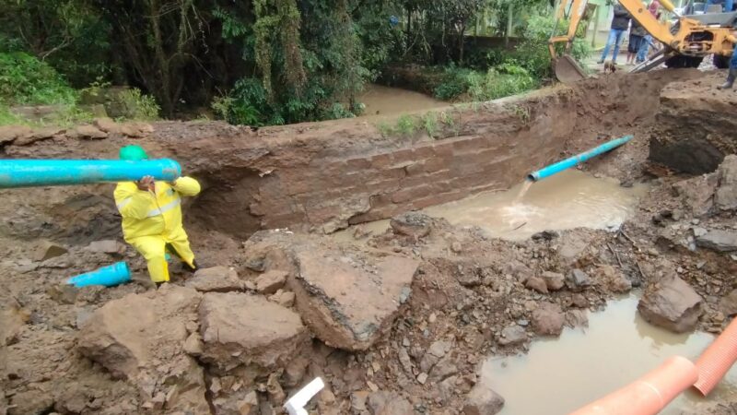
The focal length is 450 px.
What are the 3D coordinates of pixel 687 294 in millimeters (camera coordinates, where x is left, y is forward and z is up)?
(-3002, 4199, -819)

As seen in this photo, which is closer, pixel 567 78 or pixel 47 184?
pixel 47 184

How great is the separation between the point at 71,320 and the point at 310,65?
4.23 meters

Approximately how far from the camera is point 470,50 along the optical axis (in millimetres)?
10484

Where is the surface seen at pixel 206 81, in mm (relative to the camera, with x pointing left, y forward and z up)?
(2454, 6777, 1909)

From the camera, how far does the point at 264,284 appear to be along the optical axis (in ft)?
11.1

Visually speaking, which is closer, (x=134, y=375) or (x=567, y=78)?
(x=134, y=375)

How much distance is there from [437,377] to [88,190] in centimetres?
368

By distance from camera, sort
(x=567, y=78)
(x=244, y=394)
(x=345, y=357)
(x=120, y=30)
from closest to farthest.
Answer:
1. (x=244, y=394)
2. (x=345, y=357)
3. (x=120, y=30)
4. (x=567, y=78)

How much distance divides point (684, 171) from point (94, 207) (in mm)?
8060

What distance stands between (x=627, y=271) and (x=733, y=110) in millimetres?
3482

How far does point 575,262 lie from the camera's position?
15.0ft

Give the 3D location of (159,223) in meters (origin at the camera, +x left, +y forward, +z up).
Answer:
(1.77, 3.79, -0.14)

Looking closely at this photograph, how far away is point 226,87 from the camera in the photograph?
674 centimetres

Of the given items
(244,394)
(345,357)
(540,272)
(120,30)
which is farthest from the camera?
(120,30)

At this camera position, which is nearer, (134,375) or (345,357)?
(134,375)

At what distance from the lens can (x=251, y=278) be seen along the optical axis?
3.71 metres

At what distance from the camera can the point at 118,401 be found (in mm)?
2510

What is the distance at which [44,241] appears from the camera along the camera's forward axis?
3904mm

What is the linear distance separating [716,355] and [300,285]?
129 inches

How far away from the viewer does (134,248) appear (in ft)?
13.7

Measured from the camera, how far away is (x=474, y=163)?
6605 mm

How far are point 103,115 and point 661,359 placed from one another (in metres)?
6.21
